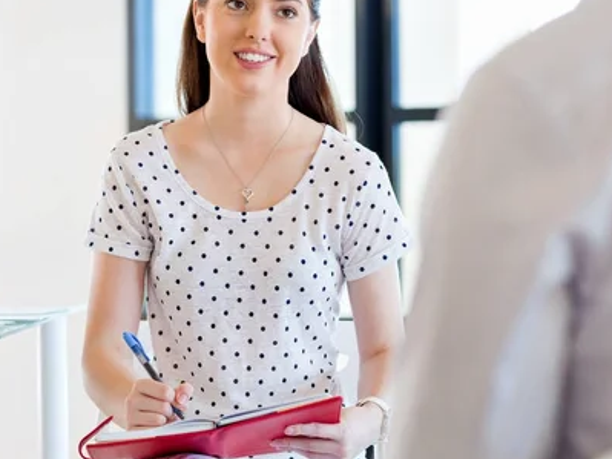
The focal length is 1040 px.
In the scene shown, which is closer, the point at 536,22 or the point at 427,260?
the point at 427,260

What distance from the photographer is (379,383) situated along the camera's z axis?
1784mm

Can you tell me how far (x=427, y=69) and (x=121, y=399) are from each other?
6.23ft

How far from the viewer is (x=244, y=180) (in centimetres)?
183

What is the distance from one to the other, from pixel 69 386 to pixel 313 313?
196cm

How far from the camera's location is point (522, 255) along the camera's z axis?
1.98 ft

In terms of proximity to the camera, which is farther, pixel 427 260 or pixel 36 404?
pixel 36 404

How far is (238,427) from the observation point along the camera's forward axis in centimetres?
139

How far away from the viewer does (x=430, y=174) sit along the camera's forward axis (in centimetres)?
66

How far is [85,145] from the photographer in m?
3.52

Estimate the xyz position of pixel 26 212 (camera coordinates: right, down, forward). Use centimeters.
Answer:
(-94, -6, 357)

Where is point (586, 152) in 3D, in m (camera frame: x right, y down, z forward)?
(0.16, -0.04, 0.60)

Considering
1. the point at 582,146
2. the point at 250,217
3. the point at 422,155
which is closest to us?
the point at 582,146

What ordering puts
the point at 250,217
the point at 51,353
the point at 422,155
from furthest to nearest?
the point at 422,155 > the point at 51,353 > the point at 250,217

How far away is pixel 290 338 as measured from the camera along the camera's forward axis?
1762 mm

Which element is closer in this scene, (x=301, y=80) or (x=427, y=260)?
(x=427, y=260)

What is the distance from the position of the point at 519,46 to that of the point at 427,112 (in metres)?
2.68

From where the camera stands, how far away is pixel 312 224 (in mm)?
1795

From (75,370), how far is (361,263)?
195cm

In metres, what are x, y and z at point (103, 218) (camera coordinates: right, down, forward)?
(-0.34, -0.02, 1.80)

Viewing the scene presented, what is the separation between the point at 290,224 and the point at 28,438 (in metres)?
2.17

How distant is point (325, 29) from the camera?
11.0 ft

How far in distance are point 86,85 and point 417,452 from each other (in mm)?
3016
